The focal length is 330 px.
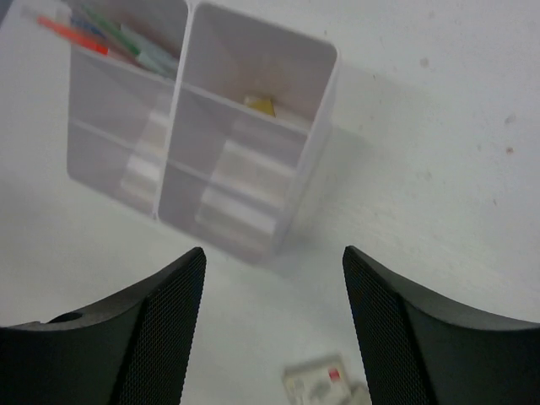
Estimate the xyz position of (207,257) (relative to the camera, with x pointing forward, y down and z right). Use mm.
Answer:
(325, 49, -67)

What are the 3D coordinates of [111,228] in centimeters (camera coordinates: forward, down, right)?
(34.6, 2.2, -17.3)

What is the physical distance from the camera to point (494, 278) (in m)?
0.280

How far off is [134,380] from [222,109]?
193 millimetres

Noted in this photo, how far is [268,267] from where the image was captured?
31.4 centimetres

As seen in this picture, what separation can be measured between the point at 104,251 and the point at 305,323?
220mm

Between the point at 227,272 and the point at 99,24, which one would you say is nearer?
the point at 99,24

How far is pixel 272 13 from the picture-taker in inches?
13.21

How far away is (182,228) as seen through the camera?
0.275m

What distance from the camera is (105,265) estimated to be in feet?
1.129

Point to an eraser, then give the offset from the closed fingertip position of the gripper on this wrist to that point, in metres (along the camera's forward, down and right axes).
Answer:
(315,384), offset (0.134, 0.134, 0.035)

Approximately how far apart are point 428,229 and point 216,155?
0.204 m

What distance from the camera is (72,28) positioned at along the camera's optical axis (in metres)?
0.230

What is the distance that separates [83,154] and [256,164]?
153 millimetres

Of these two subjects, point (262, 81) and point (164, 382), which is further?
point (262, 81)

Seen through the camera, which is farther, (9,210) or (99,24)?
(9,210)

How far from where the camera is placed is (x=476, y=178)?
289 mm

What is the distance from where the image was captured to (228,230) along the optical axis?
1.057ft
